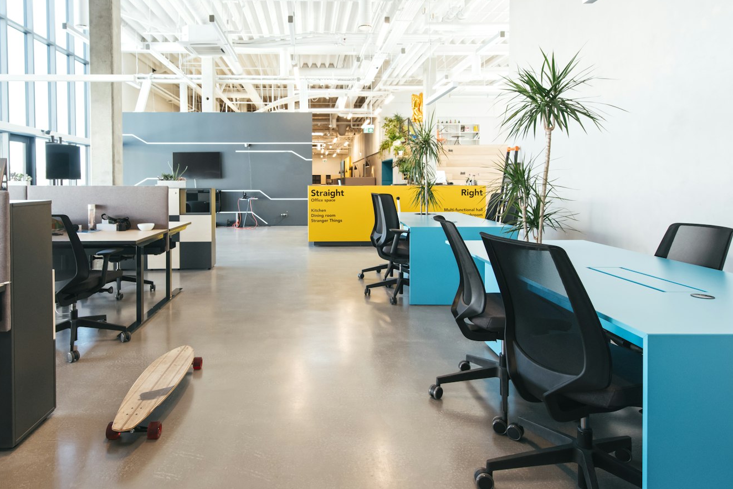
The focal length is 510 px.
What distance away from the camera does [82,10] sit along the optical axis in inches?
310

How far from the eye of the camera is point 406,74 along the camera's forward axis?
15.6 m

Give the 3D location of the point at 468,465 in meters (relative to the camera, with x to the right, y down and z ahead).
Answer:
(0.41, 0.91, 2.19)

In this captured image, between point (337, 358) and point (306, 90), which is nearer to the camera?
point (337, 358)

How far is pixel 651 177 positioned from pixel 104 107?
619 centimetres

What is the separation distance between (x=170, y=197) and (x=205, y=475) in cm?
511

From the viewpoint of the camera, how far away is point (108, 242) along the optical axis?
356 cm

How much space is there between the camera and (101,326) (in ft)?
11.8

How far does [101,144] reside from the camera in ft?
20.4

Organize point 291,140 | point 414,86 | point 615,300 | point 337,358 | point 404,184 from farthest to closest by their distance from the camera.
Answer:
point 414,86 > point 291,140 > point 404,184 > point 337,358 > point 615,300

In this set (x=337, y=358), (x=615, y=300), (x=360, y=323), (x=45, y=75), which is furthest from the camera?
(x=45, y=75)

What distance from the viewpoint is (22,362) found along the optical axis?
217 centimetres

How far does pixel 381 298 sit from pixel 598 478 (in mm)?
3255

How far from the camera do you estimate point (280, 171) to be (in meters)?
13.1

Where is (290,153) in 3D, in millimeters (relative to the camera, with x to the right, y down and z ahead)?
(-2051, -2416, 13094)

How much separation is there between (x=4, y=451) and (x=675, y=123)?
16.4ft

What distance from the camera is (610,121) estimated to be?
5.12 m

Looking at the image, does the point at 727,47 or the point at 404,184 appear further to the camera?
the point at 404,184

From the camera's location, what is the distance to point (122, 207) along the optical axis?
184 inches

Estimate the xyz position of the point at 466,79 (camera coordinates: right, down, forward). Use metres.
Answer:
(2.47, -4.21, 12.95)

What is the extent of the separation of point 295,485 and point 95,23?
6.44 meters

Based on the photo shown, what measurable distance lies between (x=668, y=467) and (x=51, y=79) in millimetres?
6976

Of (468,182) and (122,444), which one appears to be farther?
(468,182)
